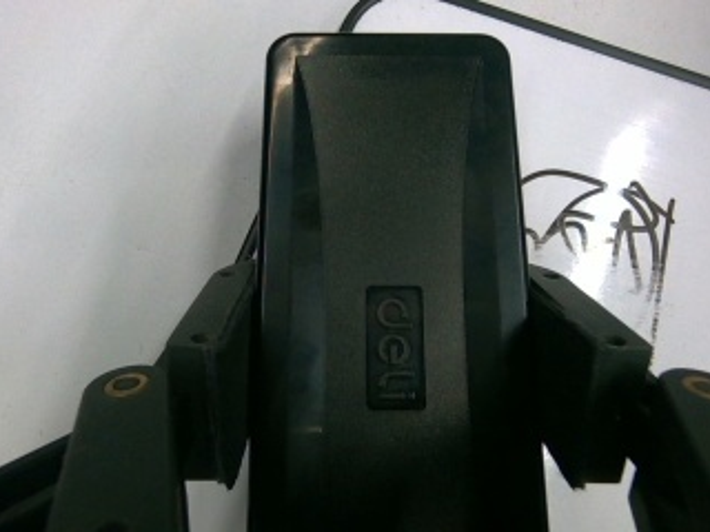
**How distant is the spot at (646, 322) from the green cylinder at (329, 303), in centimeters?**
not in the image

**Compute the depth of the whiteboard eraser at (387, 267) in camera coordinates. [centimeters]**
7.9

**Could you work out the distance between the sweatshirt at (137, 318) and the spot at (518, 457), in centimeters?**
not in view

